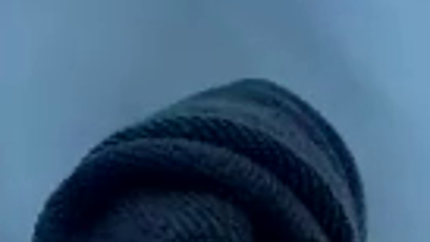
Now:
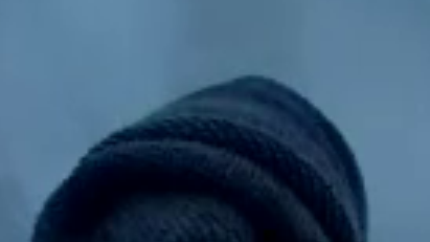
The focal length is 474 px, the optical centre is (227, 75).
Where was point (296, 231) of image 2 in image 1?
on the gripper
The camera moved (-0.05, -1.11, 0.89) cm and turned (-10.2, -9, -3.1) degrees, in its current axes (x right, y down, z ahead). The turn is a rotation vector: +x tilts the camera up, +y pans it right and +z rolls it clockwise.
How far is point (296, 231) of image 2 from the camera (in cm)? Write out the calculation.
Same point in image 1: it moves with the camera, so can't triangulate
Depth ≈ 8.1 cm
